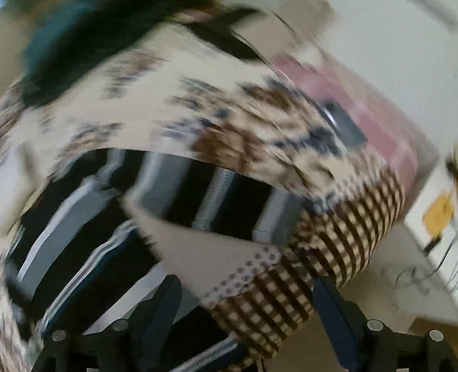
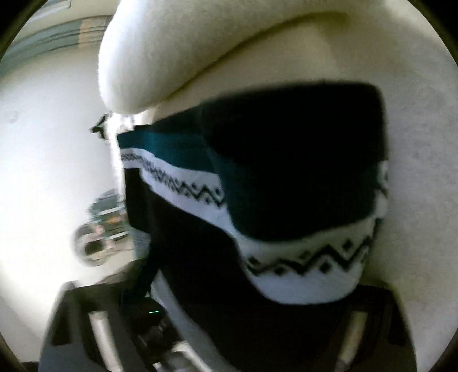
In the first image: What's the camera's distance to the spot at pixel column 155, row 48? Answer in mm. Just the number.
549
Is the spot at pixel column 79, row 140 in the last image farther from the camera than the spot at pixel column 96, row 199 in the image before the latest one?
yep
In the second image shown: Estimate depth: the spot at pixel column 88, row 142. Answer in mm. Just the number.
1275
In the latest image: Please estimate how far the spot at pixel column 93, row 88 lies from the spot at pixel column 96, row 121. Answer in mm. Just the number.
360
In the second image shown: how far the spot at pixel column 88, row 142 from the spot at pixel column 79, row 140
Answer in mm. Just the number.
104
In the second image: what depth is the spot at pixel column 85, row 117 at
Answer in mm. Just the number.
1169
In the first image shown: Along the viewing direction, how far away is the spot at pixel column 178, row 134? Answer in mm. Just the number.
456
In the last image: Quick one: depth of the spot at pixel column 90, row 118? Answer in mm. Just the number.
1213
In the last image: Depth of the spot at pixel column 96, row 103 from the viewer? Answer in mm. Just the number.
1205
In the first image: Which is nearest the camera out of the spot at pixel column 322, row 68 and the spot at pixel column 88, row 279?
spot at pixel column 88, row 279
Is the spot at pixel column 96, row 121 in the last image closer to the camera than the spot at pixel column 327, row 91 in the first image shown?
nope
